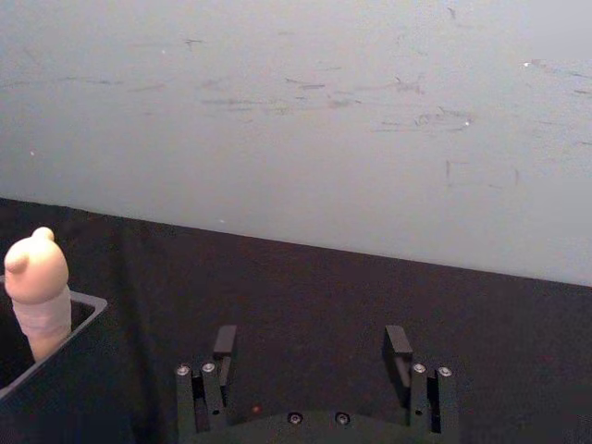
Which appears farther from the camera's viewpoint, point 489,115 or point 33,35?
point 33,35

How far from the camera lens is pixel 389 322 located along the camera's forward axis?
12.72 inches

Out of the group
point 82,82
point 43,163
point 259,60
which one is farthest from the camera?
point 43,163

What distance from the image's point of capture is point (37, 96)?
45.5cm

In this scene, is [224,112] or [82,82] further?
[82,82]

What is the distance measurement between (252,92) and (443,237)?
0.256 meters

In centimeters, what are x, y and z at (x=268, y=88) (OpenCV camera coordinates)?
(-2.6, -13.8, 37.3)

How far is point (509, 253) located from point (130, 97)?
1.493 feet

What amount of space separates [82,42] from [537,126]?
0.478 metres

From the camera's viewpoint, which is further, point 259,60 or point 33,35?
point 33,35

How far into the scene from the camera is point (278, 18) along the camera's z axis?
13.43 inches

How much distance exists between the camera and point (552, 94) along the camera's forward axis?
31.0cm

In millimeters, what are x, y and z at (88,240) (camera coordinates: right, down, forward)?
(-248, 21, 437)

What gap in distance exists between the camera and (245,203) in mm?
442

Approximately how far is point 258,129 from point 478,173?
230 mm

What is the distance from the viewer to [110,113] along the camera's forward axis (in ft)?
1.434

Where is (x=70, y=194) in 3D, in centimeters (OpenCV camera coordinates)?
(-31.8, -3.9, 51.5)

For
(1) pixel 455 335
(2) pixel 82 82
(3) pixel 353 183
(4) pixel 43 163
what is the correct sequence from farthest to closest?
1. (4) pixel 43 163
2. (2) pixel 82 82
3. (3) pixel 353 183
4. (1) pixel 455 335

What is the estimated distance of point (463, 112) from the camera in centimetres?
33.5

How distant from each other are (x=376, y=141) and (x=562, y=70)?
0.531ft

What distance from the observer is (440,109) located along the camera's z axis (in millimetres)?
339

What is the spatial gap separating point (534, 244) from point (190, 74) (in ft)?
1.320

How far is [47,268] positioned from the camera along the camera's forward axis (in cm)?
11.7
